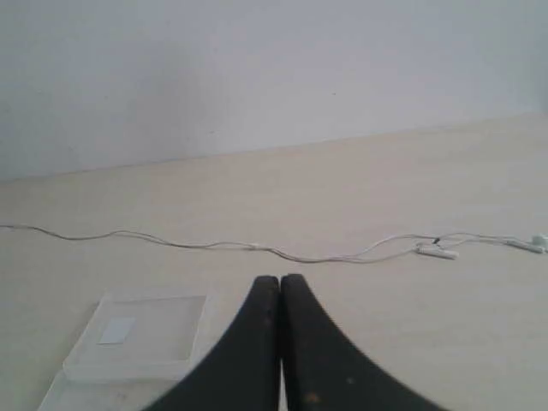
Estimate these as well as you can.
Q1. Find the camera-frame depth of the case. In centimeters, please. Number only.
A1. 38.7

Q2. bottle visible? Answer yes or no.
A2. no

